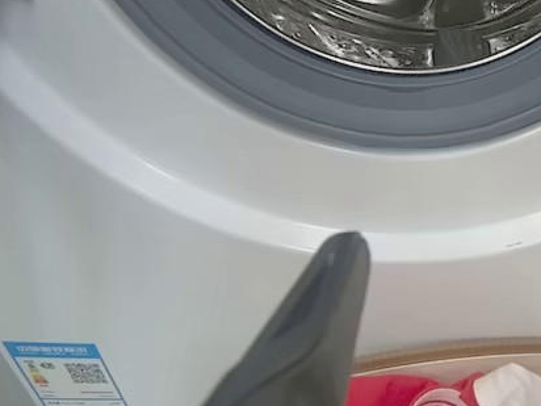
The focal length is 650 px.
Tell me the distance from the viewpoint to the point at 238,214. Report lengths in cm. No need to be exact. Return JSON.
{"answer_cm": 43}

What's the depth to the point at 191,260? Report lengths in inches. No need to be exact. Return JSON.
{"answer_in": 18}

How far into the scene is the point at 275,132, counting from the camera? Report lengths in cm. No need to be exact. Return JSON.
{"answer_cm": 39}

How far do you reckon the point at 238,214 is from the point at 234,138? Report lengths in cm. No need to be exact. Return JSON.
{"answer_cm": 5}

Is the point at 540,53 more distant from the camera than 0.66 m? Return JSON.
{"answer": false}

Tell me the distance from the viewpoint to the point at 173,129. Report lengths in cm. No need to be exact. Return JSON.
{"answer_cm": 40}

